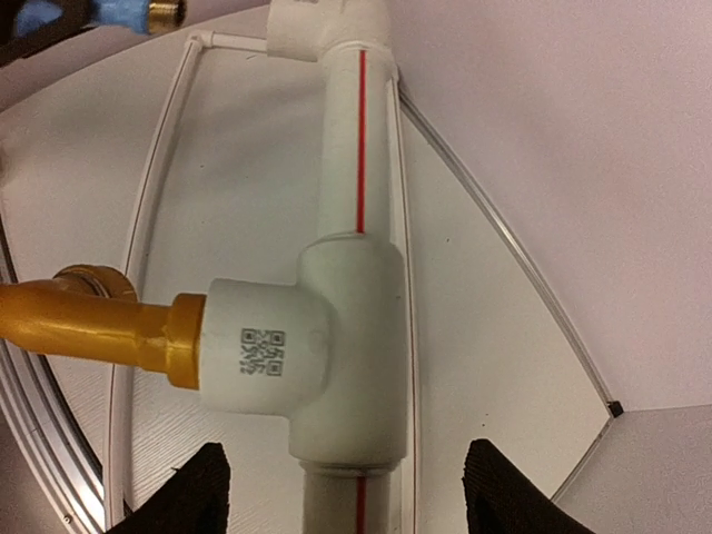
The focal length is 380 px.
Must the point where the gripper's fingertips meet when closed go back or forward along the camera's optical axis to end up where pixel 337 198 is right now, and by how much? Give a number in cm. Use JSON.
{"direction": "forward", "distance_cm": 2.3}

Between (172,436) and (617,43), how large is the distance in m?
0.753

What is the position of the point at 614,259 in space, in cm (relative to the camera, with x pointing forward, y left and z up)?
(50.5, -42.1, 1.4)

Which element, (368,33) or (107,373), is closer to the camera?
(368,33)

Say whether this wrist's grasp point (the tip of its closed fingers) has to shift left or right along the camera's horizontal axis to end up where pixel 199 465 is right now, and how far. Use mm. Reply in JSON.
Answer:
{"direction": "left", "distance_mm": 37}

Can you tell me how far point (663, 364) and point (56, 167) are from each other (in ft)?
3.455

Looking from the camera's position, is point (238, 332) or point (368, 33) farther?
point (368, 33)

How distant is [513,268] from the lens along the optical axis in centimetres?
62.5

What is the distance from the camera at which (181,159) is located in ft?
1.752

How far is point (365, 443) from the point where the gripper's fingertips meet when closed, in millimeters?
8

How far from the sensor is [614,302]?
0.534 m

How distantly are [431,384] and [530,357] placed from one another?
19.4 centimetres

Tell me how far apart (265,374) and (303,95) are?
2.084 feet

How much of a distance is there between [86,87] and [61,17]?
56.5 centimetres

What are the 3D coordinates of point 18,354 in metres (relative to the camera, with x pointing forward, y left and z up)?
(0.377, 0.447, -0.116)

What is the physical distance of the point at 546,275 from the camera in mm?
640

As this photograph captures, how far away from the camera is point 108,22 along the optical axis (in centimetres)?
13.5

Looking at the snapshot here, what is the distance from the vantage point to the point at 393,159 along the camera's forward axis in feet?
2.007

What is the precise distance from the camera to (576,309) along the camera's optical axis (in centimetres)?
61.1

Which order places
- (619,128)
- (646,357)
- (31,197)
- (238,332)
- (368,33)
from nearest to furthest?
(238,332), (368,33), (619,128), (31,197), (646,357)

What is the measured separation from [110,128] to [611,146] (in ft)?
2.501

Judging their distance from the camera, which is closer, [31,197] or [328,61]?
[328,61]

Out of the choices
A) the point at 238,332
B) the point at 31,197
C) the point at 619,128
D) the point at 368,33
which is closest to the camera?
the point at 238,332

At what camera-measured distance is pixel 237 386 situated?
0.290 feet

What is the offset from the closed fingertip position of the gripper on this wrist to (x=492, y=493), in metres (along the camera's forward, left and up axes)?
(-0.021, -0.031, 0.000)

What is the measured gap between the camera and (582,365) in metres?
0.604

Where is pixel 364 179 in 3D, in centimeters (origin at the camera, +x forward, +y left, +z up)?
(11.8, -0.5, 2.8)
